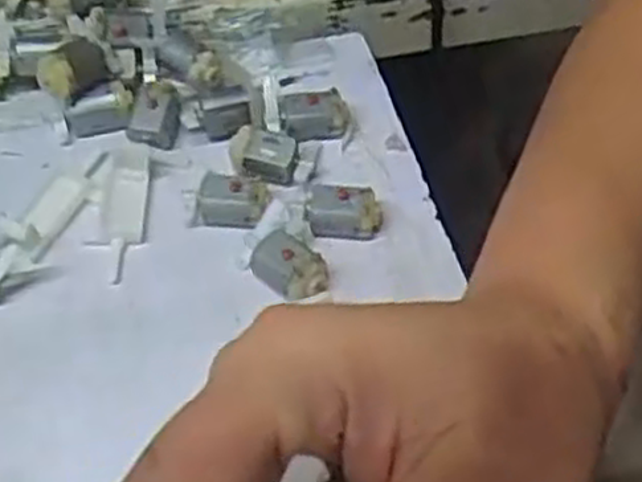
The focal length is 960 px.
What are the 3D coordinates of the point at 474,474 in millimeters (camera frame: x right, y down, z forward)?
(28, 43, 177)

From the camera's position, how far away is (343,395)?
0.583 ft

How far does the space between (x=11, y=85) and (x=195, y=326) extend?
5.96 inches

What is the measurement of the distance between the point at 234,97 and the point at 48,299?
115 mm

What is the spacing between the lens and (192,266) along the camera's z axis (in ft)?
1.255

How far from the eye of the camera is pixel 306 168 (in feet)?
1.315

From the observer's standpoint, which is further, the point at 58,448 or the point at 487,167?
the point at 487,167

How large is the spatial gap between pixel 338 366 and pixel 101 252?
0.227m

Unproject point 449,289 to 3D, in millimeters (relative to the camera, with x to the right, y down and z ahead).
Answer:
(52, 19, 387)

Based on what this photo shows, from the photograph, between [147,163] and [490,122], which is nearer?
[147,163]

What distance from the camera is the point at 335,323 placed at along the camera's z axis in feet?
0.609

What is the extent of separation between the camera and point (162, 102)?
16.23 inches

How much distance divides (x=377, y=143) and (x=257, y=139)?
0.055m

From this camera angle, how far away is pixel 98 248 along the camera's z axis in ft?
1.265

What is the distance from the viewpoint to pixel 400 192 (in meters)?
0.408

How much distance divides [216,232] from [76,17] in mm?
118

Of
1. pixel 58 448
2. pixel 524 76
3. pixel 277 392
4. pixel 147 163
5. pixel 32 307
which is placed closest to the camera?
pixel 277 392

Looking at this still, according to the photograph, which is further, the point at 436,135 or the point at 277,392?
the point at 436,135

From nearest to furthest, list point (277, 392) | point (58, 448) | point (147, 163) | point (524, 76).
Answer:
point (277, 392)
point (58, 448)
point (147, 163)
point (524, 76)

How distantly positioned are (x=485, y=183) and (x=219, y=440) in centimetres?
76.2

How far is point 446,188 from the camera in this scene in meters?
0.894

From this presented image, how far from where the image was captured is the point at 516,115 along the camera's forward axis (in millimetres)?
866

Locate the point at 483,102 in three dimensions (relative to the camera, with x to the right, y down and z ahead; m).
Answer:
(0.143, -0.122, 0.838)
